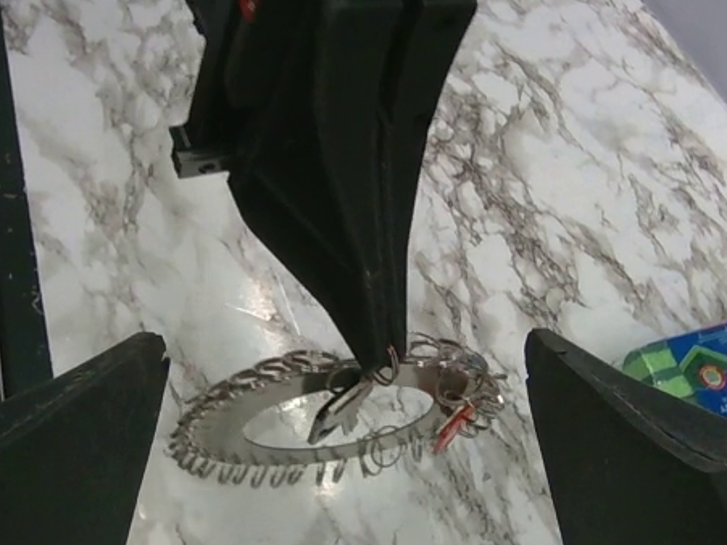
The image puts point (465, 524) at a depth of 44.4 cm.
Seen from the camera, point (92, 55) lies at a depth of 60.5 cm.
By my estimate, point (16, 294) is 48.6 cm from the camera.
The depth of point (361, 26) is 16.0 cm.
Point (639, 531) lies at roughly 8.8 cm from the camera.
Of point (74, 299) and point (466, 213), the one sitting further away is point (466, 213).
